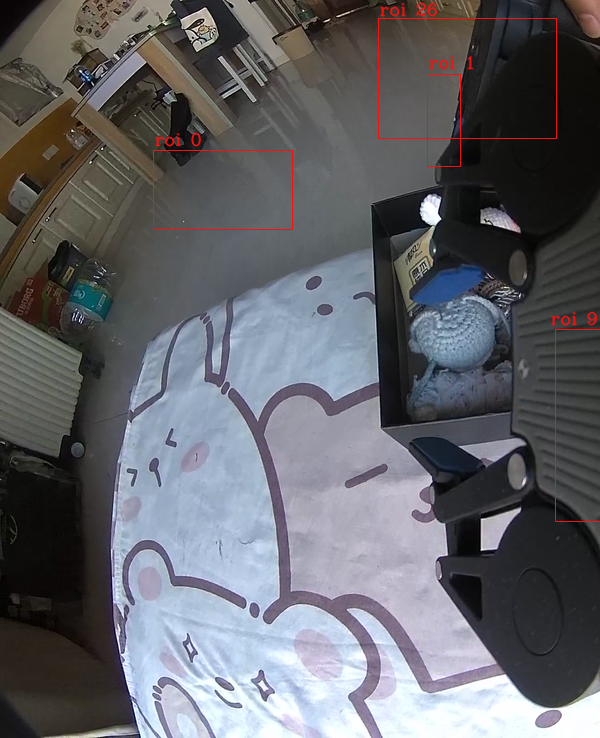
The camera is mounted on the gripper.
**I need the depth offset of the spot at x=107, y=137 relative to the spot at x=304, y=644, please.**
Around 1.038 m.

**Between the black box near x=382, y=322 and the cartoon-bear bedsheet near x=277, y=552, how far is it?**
Around 0.206 m.

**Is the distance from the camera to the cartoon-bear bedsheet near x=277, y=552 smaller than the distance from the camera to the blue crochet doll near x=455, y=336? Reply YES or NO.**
NO.

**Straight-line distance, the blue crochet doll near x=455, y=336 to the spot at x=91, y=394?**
Around 1.125 m.

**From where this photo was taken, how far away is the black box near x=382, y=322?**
Around 0.232 m.

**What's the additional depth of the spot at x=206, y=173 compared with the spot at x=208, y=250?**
Around 0.334 m.

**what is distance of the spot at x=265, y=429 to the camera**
Around 0.316 m.

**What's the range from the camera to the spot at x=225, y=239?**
Around 0.845 m.

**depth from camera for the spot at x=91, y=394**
Around 0.908 m.

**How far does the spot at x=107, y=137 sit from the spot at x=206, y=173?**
Around 0.859 m.

